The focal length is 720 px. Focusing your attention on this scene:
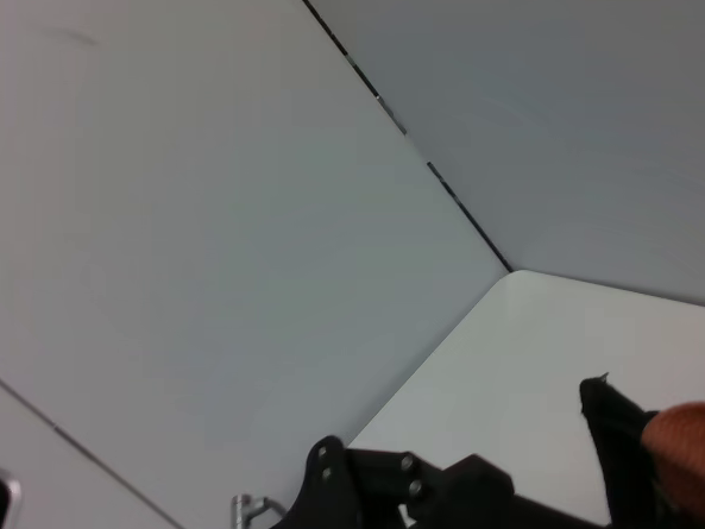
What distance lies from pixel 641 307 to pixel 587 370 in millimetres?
68

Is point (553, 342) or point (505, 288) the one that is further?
point (505, 288)

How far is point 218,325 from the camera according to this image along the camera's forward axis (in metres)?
0.649

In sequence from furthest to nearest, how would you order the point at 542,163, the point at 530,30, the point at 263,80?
the point at 263,80 > the point at 542,163 > the point at 530,30

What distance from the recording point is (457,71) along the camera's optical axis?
1.764 feet

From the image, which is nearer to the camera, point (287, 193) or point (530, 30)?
point (530, 30)

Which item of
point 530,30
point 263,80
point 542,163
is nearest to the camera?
point 530,30

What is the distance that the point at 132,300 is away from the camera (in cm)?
61.7

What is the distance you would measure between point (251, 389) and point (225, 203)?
0.569ft

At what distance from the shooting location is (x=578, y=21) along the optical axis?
1.312ft

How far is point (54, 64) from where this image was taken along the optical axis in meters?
0.561

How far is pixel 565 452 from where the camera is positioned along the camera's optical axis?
50.5 cm

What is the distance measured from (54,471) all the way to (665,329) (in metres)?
0.504

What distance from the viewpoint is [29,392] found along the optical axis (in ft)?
1.960

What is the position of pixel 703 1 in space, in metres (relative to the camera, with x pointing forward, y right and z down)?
(0.329, 0.160, -0.120)

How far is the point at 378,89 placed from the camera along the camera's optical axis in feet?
2.213

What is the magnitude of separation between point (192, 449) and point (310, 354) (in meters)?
0.136

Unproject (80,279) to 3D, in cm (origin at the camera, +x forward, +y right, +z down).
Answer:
(59.8, -22.3, 1.3)

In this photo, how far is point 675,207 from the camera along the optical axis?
0.463 meters

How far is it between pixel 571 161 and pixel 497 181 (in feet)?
0.382

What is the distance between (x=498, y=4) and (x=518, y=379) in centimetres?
30.3

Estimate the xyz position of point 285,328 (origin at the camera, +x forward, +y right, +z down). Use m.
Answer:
(0.674, -0.062, 0.060)
